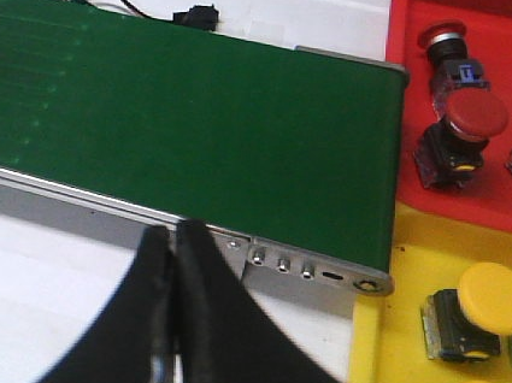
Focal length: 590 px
Input: As seen in this image, should the gripper go up or down to move toward the yellow-capped btn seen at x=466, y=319?
Output: down
Input: Which horizontal side of the yellow-capped btn does the robot's hand occupy in the photo?
Output: left
Input: Horizontally in the image, which side of the yellow button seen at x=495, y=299 is the gripper on?
Output: left
